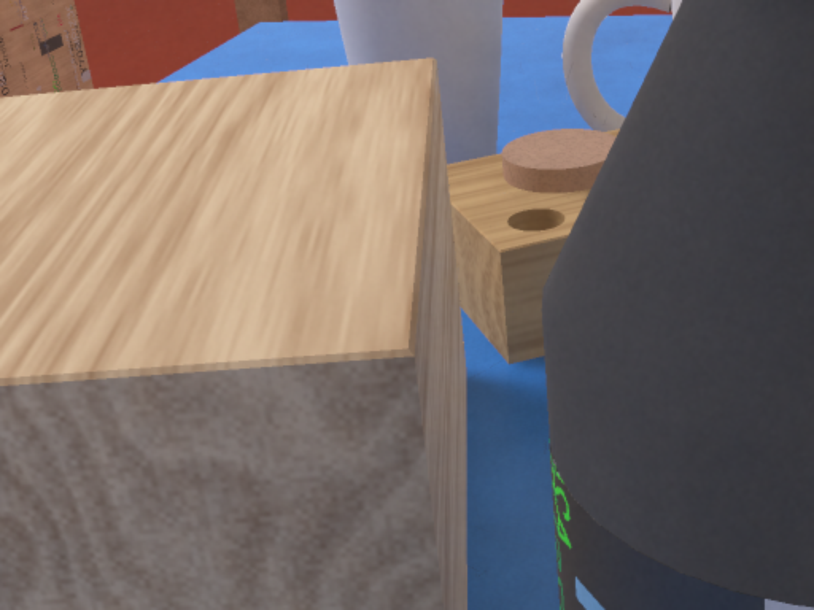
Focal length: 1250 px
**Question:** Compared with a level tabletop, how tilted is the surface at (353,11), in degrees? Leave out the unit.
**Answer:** 85

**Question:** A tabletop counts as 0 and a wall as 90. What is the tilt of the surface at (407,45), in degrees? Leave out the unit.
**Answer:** 84

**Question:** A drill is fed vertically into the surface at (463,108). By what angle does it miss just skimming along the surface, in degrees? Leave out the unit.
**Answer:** 7

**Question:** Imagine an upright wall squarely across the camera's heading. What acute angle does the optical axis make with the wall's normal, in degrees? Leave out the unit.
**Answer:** 26

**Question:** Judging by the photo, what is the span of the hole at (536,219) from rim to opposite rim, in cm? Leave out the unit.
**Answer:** 1.6

